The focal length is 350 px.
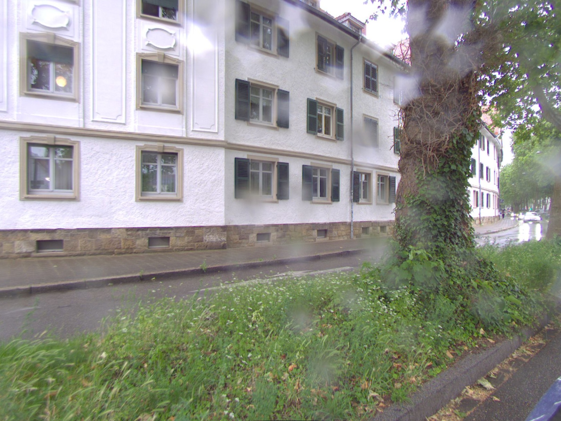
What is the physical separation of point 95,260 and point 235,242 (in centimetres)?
478

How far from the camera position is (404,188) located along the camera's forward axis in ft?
16.5

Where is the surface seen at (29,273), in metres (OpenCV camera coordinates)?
(-5.84, 1.40, 8.29)

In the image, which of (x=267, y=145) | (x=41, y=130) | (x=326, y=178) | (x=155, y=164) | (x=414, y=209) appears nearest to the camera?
(x=414, y=209)

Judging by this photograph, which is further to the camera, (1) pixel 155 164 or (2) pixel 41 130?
(1) pixel 155 164

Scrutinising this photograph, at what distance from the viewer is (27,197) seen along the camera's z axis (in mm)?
10545

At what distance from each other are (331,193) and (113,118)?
965 centimetres

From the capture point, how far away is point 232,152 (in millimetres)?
13337

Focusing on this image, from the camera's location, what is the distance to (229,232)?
1323cm

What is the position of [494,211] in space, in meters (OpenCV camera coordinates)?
(25.35, 0.16, 40.55)

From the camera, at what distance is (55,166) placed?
37.3 feet

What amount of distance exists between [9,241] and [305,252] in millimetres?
8910

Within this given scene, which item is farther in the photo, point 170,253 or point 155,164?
point 155,164

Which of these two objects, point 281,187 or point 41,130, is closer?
point 41,130

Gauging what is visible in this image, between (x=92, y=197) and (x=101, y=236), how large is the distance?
1.23 metres

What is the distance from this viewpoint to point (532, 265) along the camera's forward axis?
246 inches

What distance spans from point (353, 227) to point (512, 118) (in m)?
10.7

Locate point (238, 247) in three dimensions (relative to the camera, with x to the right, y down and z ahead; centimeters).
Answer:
(-156, 132, 1307)

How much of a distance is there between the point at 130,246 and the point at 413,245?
391 inches

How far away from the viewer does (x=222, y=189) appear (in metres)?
12.9

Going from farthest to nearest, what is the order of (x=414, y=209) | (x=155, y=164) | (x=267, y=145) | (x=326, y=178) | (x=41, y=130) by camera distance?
(x=326, y=178), (x=267, y=145), (x=155, y=164), (x=41, y=130), (x=414, y=209)

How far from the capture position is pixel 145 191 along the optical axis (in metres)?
12.0

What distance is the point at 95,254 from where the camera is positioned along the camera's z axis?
11189 mm
